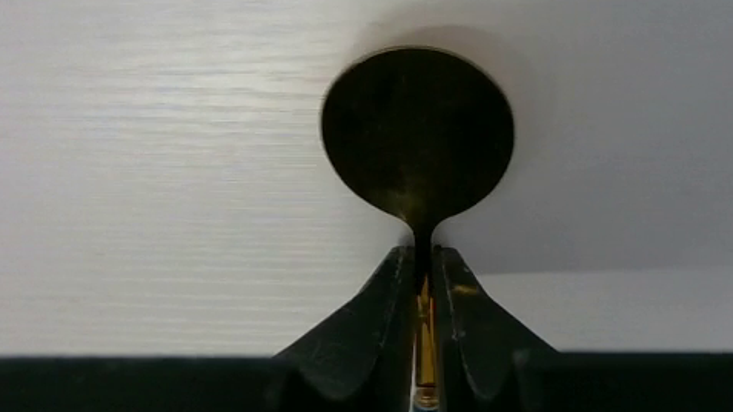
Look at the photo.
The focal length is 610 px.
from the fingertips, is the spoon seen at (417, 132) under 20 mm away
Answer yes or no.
No.
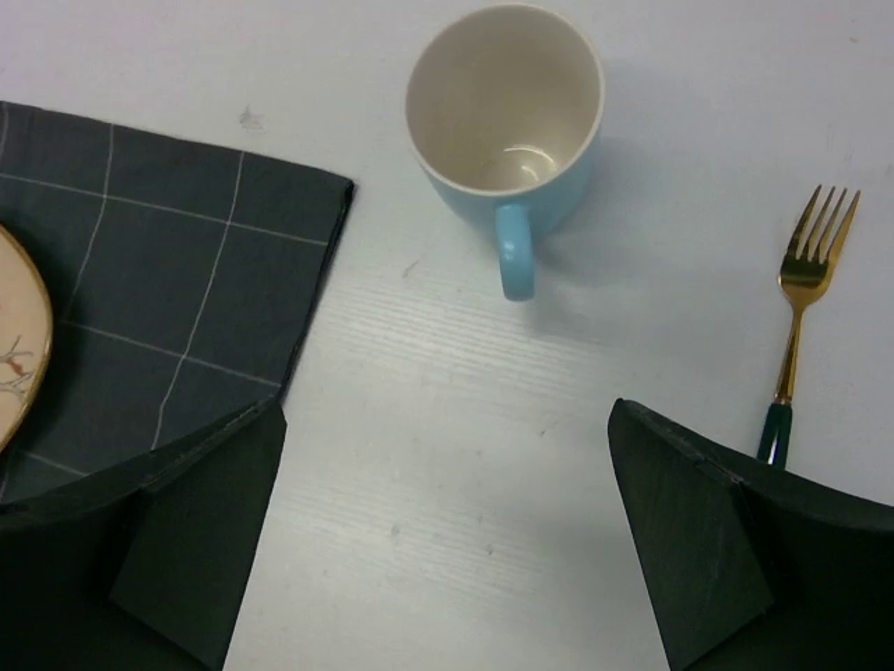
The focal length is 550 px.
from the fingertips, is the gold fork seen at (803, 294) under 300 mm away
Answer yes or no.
Yes.
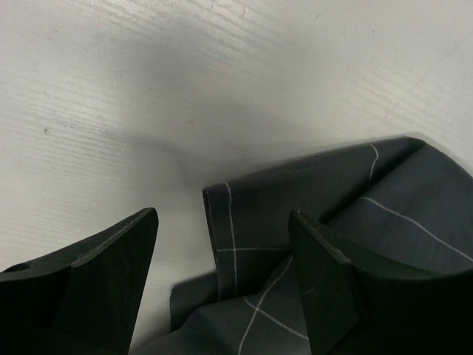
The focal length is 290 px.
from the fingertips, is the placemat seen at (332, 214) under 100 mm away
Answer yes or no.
Yes.
